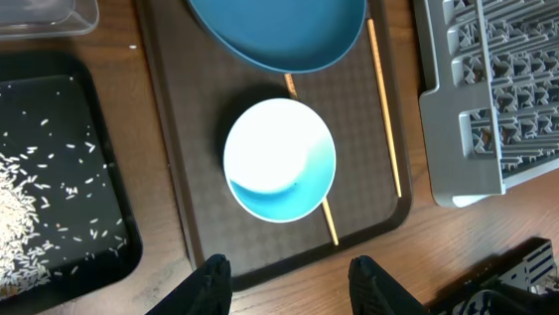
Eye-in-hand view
Which object lies further away from the lens, the spot at 282,191 or the spot at 151,60? Use a full sentence. -> Comparing the spot at 151,60 and the spot at 282,191, the more distant object is the spot at 282,191.
Which object lies further away from the lens, the spot at 94,314 or the spot at 451,142? Use a full sentence. -> Comparing the spot at 451,142 and the spot at 94,314, the more distant object is the spot at 451,142.
Need depth of the spot at 153,39 from the camera. A rough figure will do. Use a full sentence. -> The spot at 153,39 sits 31 cm from the camera.
